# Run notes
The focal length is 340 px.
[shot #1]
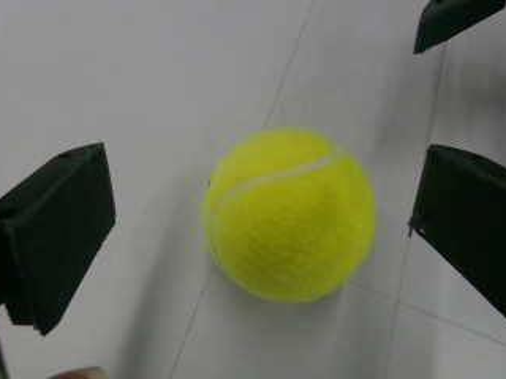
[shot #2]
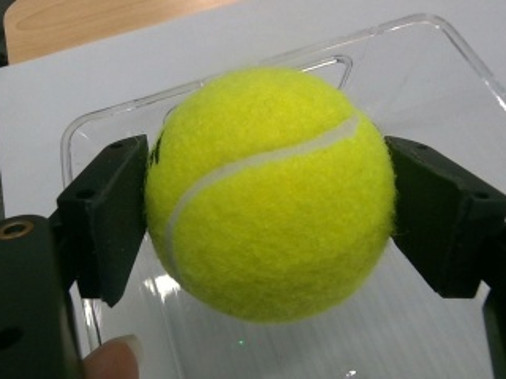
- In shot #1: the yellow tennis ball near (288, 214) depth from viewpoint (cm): 10.6
